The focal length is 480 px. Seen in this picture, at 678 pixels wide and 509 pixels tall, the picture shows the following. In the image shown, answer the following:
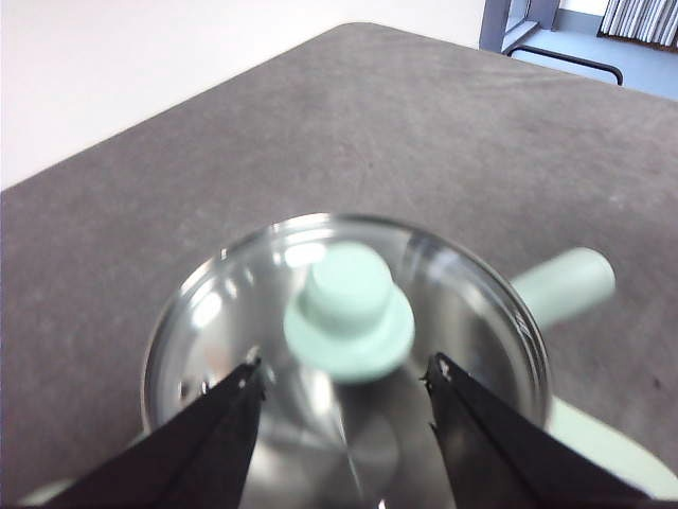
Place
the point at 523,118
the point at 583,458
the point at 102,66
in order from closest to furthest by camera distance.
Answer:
1. the point at 583,458
2. the point at 102,66
3. the point at 523,118

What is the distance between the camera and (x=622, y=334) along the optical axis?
0.379 m

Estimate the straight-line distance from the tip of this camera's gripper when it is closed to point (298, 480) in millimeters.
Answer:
107

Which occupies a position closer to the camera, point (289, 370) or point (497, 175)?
point (289, 370)

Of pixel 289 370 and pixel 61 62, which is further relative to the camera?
pixel 61 62

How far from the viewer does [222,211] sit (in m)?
0.486

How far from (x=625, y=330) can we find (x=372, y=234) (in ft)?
0.840

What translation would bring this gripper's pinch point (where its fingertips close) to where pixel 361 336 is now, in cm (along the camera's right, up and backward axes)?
(0.4, 0.1, -4.8)

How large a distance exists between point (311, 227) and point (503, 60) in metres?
0.626

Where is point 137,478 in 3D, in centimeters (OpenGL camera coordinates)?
(-3.1, -3.4, -7.3)

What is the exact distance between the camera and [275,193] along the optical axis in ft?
1.668

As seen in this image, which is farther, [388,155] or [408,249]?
[388,155]

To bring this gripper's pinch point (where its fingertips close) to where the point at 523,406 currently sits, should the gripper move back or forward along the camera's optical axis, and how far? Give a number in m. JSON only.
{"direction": "forward", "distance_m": 0.066}

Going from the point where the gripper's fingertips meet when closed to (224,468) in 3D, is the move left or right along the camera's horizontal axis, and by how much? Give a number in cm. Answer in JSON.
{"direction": "left", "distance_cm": 2.5}

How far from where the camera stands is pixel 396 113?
0.628 metres

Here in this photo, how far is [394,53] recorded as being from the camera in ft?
2.501

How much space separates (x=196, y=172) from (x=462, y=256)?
387 millimetres

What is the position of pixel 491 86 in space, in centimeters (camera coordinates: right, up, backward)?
(20.3, 23.8, -68.2)

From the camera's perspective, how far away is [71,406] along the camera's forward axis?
0.333 metres

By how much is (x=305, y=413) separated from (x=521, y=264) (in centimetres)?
28.5

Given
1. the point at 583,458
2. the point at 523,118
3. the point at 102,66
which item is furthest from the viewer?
the point at 523,118

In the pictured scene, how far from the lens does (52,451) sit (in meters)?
0.311

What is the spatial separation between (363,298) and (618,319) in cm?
31.6

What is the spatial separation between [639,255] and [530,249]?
0.097 m

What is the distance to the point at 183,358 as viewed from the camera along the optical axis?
20.0 centimetres

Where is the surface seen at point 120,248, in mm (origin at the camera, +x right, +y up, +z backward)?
(-209, 6, -446)

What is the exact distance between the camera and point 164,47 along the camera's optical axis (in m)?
0.596
